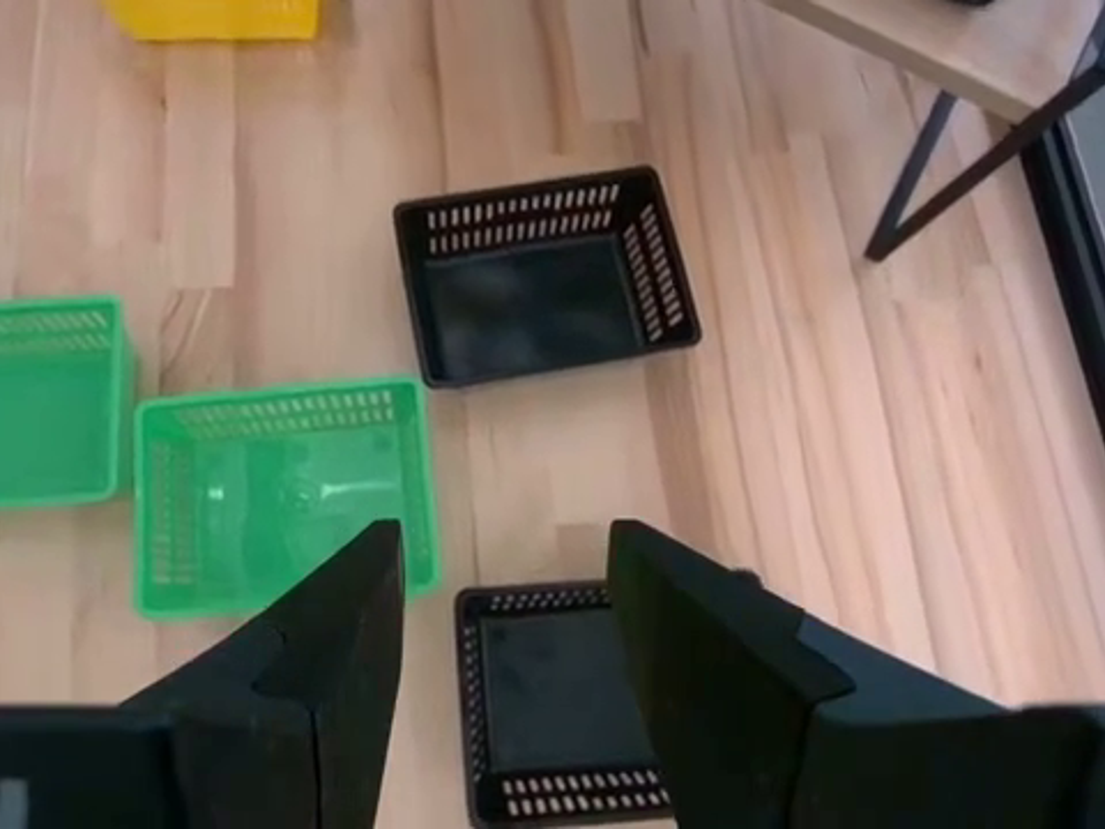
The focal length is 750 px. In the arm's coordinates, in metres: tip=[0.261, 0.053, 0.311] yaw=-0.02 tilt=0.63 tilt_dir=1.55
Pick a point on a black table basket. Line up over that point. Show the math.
Black table basket: pixel (555, 689)
Spot straight below the gripper: (467, 604)
Gap right in the picture: about 0.050 m
Gap up in the picture: about -0.044 m
Picture right, in the arm's axes = (cos(yaw), sin(yaw)) = (cos(-0.02), sin(-0.02)) = (1.000, -0.020)
Picture up, in the arm's axes = (-sin(yaw), cos(yaw)) = (0.020, 1.000)
Move = gap right * picture right + gap up * picture up = 0.050 * (1.000, -0.020) + (-0.044) * (0.020, 1.000) = (0.049, -0.045) m
New position = tip + move = (0.261, 0.053) + (0.049, -0.045) = (0.310, 0.008) m
Length of the move = sqrt(0.049^2 + (-0.045)^2) = 0.067 m
Already lined up (within 0.02 m)? 0.067 >= 0.02, so no
